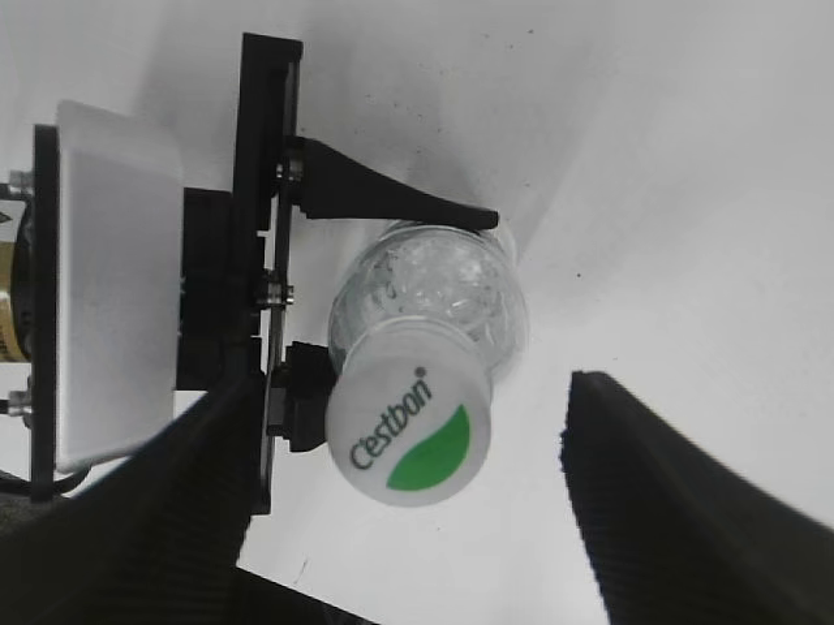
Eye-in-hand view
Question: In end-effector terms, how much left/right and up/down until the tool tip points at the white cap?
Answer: Needs 0.0 centimeters to the left and 0.8 centimeters up to point at the white cap.

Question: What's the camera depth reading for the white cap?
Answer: Roughly 11.6 centimeters from the viewpoint.

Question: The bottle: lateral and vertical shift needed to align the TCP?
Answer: The move is 0.2 centimeters to the left and 1.3 centimeters up.

